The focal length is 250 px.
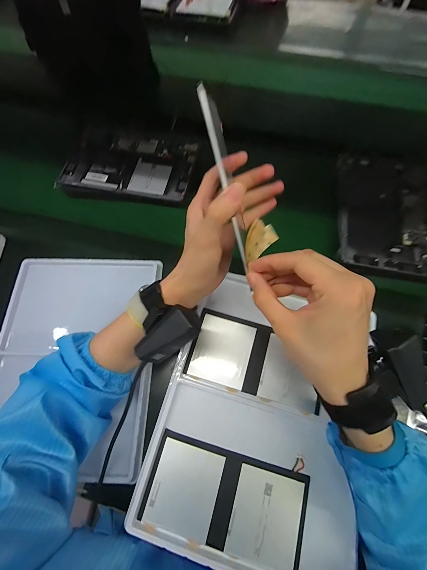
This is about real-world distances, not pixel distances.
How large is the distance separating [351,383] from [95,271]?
417 mm

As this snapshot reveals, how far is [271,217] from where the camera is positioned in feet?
1.891

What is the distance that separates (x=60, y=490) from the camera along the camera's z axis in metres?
0.258

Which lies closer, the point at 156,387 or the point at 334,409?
the point at 334,409

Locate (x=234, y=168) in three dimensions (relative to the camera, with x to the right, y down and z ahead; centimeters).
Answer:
(2.5, -13.3, 29.3)

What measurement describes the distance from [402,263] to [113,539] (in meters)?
0.539

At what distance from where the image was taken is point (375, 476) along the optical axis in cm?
21.1

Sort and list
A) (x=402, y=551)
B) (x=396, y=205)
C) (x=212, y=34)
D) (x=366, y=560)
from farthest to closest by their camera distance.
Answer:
(x=212, y=34), (x=396, y=205), (x=366, y=560), (x=402, y=551)

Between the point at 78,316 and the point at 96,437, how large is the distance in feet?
0.687

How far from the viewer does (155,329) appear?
25.6 cm

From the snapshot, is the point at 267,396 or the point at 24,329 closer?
the point at 267,396

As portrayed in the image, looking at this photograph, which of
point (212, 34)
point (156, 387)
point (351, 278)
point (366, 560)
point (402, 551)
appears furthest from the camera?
point (212, 34)

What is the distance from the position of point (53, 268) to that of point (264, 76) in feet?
2.388

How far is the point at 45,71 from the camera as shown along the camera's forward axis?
0.592 metres

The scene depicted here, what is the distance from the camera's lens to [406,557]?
21.4cm

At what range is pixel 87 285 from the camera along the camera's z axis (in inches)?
17.59

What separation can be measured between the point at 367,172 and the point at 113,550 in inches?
26.60

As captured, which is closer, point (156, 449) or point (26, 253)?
point (156, 449)

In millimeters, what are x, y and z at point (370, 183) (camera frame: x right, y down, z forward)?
(304, -196, 489)

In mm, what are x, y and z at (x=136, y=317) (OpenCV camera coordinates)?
(-86, 37, 283)

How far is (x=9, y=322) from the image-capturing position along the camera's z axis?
41.2cm

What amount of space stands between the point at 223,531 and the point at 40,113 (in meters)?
0.894

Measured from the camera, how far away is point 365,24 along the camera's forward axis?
756mm
